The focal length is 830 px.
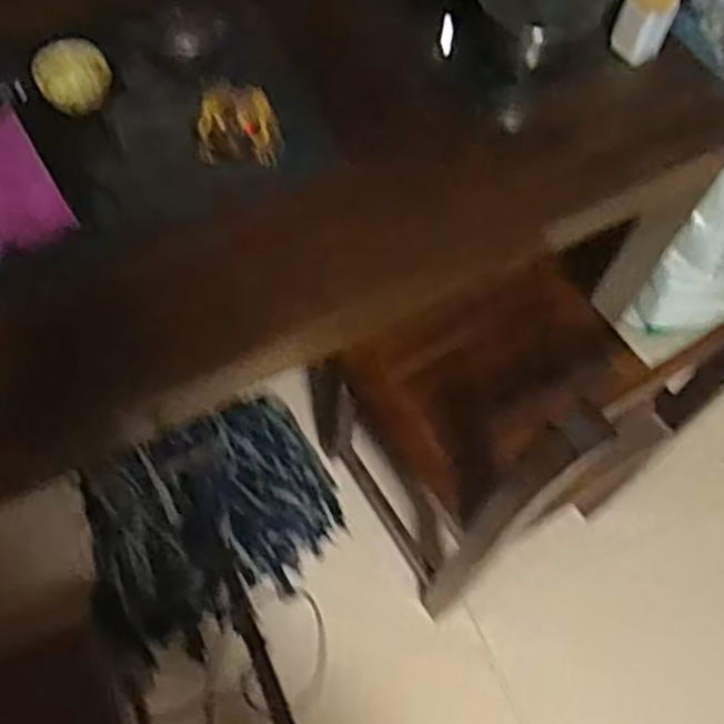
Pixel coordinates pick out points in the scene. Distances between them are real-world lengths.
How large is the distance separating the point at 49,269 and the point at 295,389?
2.231 feet

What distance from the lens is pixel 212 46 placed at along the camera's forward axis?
103.9cm

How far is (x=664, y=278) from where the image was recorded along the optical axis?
1605 mm

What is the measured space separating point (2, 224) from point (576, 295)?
2.602 feet

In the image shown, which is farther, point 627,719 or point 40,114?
point 627,719

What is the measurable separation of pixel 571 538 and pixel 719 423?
76.2cm

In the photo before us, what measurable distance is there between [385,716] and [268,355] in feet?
2.508

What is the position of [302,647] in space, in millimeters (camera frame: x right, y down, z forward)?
(-100, 481, 1366)

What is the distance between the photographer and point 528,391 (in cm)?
131.4

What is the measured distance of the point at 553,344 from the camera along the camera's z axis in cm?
128.5

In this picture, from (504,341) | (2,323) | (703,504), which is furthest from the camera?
(703,504)

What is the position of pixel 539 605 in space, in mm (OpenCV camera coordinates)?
(355, 491, 1663)

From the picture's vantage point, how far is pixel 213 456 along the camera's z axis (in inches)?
56.14

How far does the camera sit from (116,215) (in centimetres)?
95.5

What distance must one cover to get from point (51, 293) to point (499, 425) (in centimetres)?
70.8

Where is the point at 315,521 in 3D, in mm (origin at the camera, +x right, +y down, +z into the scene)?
(-82, 283, 1454)

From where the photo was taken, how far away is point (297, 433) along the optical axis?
1508 millimetres

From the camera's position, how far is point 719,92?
3.531 feet

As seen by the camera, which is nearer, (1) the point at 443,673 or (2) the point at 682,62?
(2) the point at 682,62

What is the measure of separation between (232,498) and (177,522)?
0.342ft

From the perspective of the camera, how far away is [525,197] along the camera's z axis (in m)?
1.117

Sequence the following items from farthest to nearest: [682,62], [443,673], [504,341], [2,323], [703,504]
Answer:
[703,504] → [443,673] → [504,341] → [682,62] → [2,323]

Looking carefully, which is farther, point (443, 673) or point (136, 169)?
point (443, 673)
